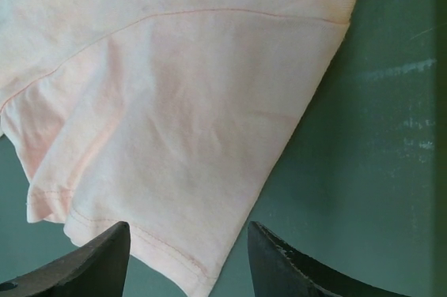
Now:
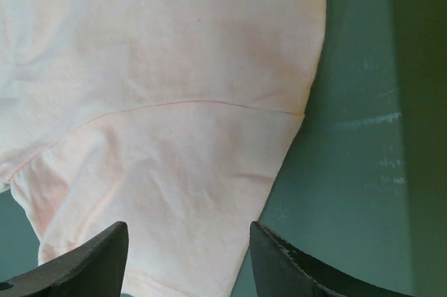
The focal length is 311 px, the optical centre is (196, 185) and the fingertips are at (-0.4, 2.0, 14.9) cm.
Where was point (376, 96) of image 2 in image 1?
[407, 38]
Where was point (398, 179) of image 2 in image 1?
[424, 144]
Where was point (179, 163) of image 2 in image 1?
[184, 94]
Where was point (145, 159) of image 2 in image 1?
[145, 91]
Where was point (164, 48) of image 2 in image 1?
out of view
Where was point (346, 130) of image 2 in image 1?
[366, 82]
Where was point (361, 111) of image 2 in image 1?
[386, 58]
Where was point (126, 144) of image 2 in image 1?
[128, 70]
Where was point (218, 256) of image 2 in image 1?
[220, 209]
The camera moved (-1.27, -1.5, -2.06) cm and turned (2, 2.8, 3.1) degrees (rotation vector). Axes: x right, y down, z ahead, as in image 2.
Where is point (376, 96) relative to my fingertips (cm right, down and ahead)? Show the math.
Match in image 1: (407, 38)
Lens distortion: small
With the camera's turn undone = (407, 38) rotated by (-2, -2.8, -3.1) degrees = (375, 45)
Shift in y = 45 - 96 = -51 px
Pixels from centre = 45 - 185 = -140 px
Depth = (focal length * move down - pixels from centre * move ahead) / shift = (311 * (-1.5) - (-140) * (-2.06)) / (-51) = (-466.5 - 288.4) / (-51) = -754.9 / (-51) = 14.8 cm
Right of the camera = (x - centre x) * depth / focal length = (376 - 196) * 14.8 / 311 = 8.6 cm
Down from the camera = (y - centre y) * depth / focal length = (96 - 185) * 14.8 / 311 = -4.2 cm
From the fingertips = (right, down, depth) - fingertips = (8.6, -4.2, 14.8) - (-0.4, 2.0, 14.9) = (9.0, -6.2, -0.1) cm
If I closed now, would that point be between the fingertips? no
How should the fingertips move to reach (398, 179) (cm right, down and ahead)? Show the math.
Match in image 1: (424, 144)
Lens distortion: small
With the camera's turn undone = (424, 144) rotated by (-2, -2.8, -3.1) degrees = (398, 145)
Shift in y = 145 - 179 = -34 px
Pixels from centre = 145 - 185 = -40 px
Depth = (focal length * move down - pixels from centre * move ahead) / shift = (311 * (-1.5) - (-40) * (-2.06)) / (-34) = (-466.5 - 82.4) / (-34) = -548.9 / (-34) = 16.1 cm
Right of the camera = (x - centre x) * depth / focal length = (398 - 196) * 16.1 / 311 = 10.5 cm
Down from the camera = (y - centre y) * depth / focal length = (179 - 185) * 16.1 / 311 = -0.3 cm
From the fingertips = (right, down, depth) - fingertips = (10.5, -0.3, 16.1) - (-0.4, 2.0, 14.9) = (10.9, -2.3, 1.2) cm
If I closed now, would that point be between the fingertips? no
